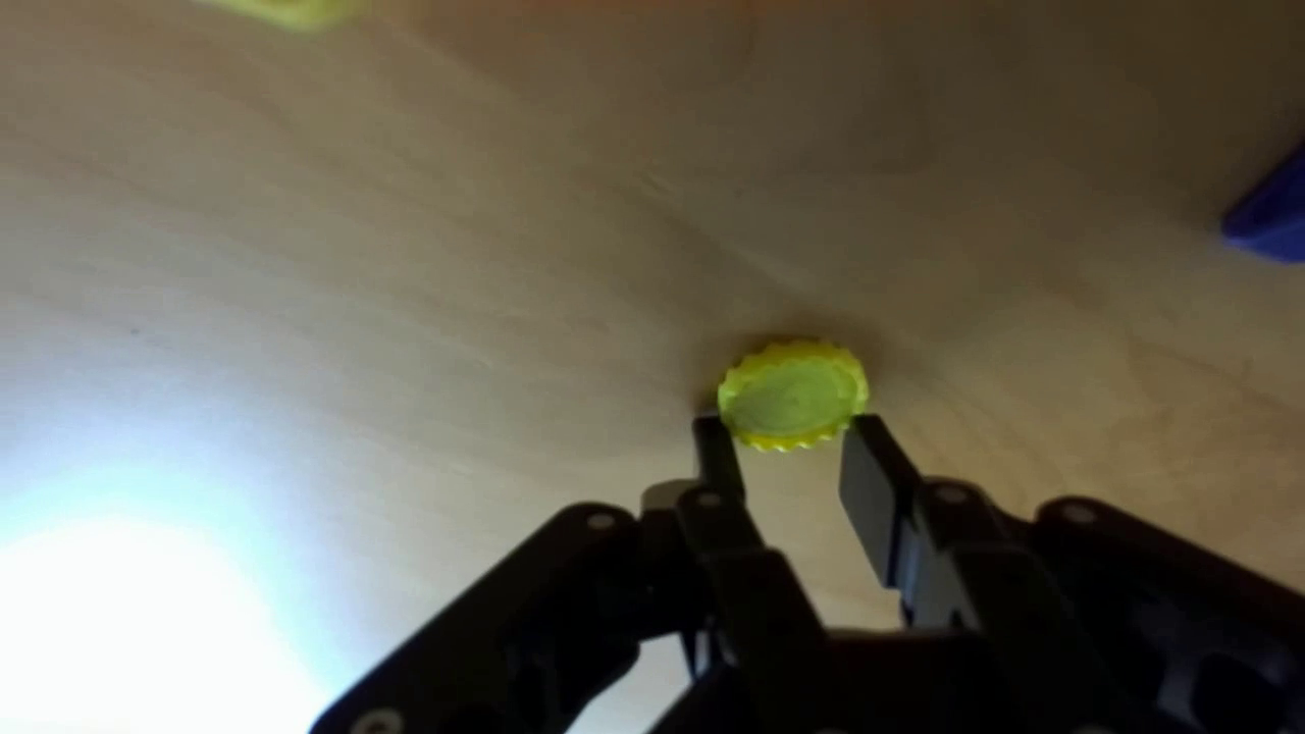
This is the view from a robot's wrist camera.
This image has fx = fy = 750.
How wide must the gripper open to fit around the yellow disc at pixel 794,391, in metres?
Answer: 0.033
